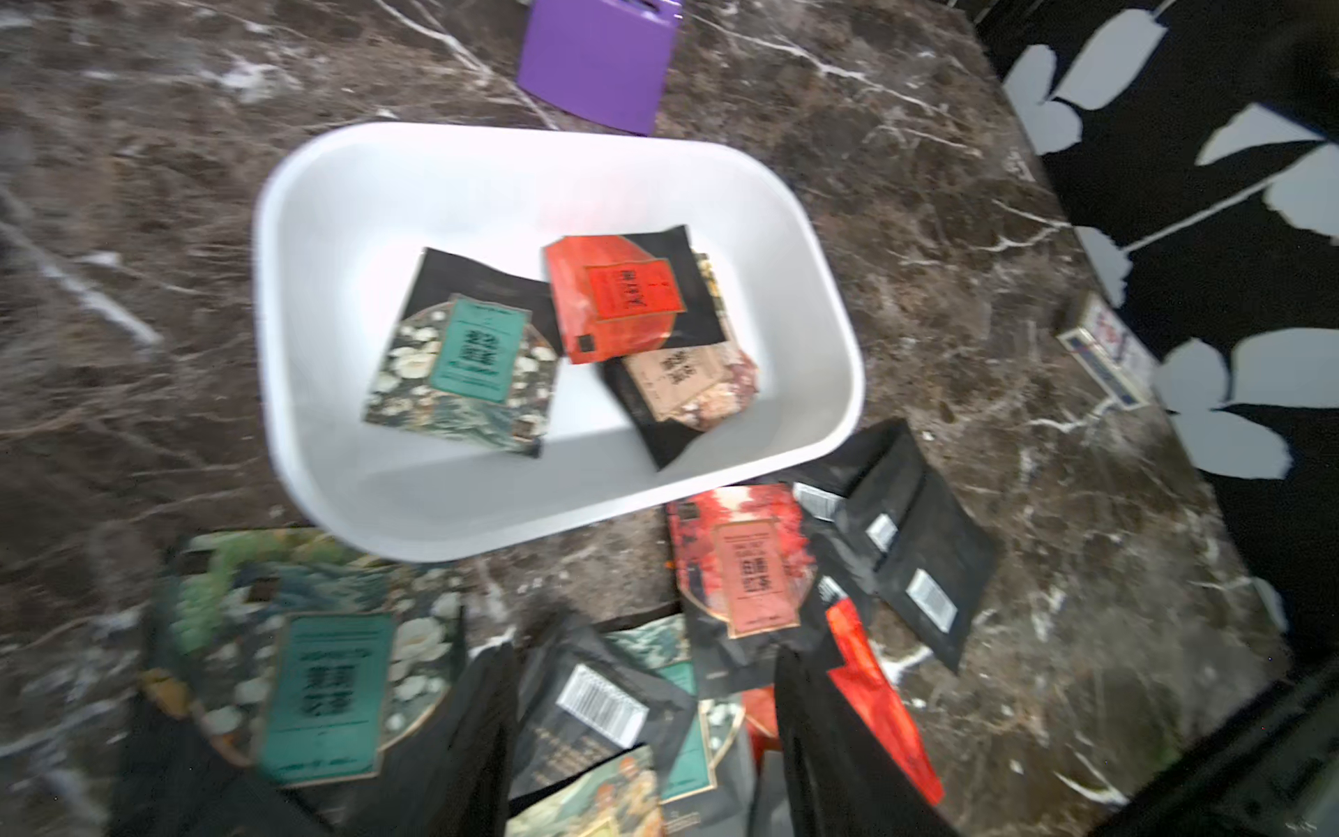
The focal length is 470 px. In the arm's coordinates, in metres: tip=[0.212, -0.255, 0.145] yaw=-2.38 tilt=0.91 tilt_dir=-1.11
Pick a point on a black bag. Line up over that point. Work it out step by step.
Black bag: at (601, 699)
Where the gripper would land: (557, 641)
Offset right in the picture ~ 0.020 m
Offset up in the picture ~ -0.021 m
Picture right, in the arm's axes = (cos(yaw), sin(yaw)) = (cos(-2.38), sin(-2.38)) = (-0.724, -0.690)
Picture up, in the arm's axes = (-sin(yaw), cos(yaw)) = (0.690, -0.724)
Move = offset right * picture right + offset up * picture up = 0.020 * (-0.724, -0.690) + (-0.021) * (0.690, -0.724) = (-0.029, 0.001) m
Goal = tip + move = (0.212, -0.255) + (-0.029, 0.001) = (0.183, -0.254) m
Length of the move = sqrt((-0.029)**2 + 0.001**2) = 0.029 m
Lined up already (within 0.02 m)? 0.029 >= 0.02, so no
